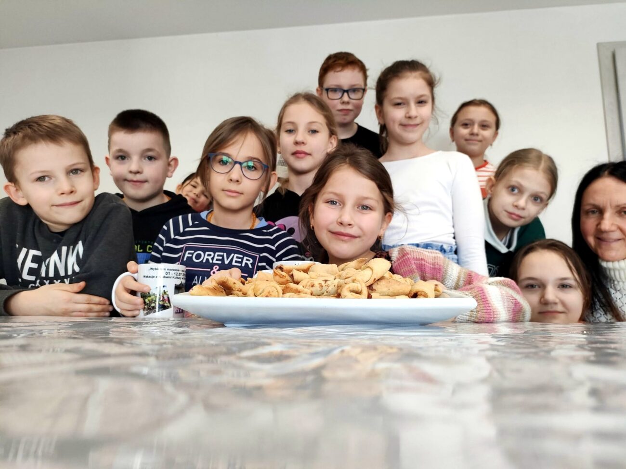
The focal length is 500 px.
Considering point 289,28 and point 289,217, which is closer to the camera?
point 289,217

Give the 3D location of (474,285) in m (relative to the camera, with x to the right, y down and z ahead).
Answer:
(0.26, 0.08, 0.80)

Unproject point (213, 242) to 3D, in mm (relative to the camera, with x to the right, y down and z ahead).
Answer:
(-247, 19, 1225)

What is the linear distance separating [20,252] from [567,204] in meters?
2.88

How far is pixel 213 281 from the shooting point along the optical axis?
580 mm

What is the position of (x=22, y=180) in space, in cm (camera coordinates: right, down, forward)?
(-66, -12, 113)

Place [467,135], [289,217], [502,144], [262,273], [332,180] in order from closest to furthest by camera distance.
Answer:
[262,273], [332,180], [289,217], [467,135], [502,144]

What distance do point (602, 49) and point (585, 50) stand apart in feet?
0.30

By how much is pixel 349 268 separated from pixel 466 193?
3.19 feet

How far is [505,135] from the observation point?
119 inches

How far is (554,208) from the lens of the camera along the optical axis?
297 centimetres

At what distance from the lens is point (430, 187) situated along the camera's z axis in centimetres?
145

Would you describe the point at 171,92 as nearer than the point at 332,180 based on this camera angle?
No

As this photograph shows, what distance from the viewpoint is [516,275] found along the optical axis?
135 cm

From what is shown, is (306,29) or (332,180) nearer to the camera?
(332,180)

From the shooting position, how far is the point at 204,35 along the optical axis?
3.38 meters

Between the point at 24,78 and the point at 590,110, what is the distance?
12.6ft

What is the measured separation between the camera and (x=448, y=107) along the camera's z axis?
3.07m

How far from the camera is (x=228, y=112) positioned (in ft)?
10.9

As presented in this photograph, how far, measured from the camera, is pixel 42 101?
3.59 m

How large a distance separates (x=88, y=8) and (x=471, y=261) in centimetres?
294

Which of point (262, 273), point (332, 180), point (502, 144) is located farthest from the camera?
point (502, 144)

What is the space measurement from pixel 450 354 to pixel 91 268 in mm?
982
